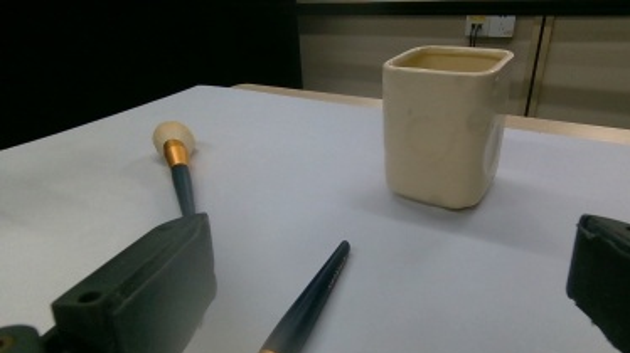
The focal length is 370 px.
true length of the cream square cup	13.3cm
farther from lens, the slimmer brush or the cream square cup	the cream square cup
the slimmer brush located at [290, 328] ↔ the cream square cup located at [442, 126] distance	16.4cm
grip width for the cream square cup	8.9cm
